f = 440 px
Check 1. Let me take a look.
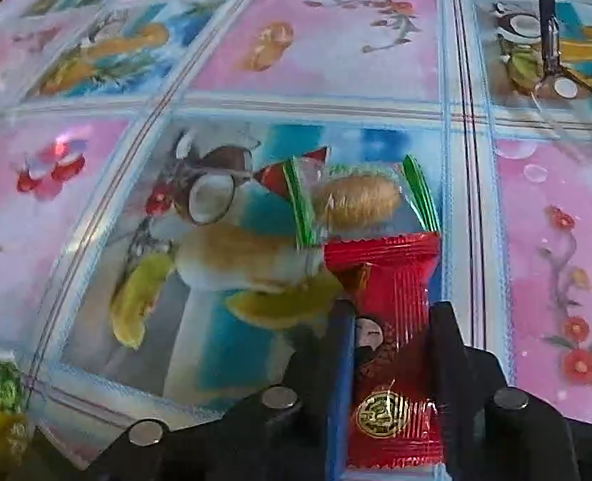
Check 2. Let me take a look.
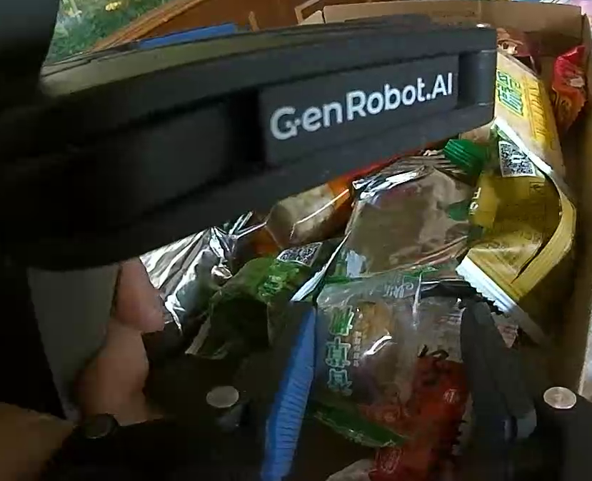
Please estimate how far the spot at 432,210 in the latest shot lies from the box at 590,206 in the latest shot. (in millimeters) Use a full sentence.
The distance of the spot at 432,210 in the latest shot from the box at 590,206 in the latest shot is about 57 millimetres.

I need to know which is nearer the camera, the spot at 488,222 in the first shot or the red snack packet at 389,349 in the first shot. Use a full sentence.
Of the spot at 488,222 in the first shot and the red snack packet at 389,349 in the first shot, the lower depth value goes to the red snack packet at 389,349 in the first shot.

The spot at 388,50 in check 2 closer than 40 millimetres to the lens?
No.

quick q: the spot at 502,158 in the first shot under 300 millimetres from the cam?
Yes.

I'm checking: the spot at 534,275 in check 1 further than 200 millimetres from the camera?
No.

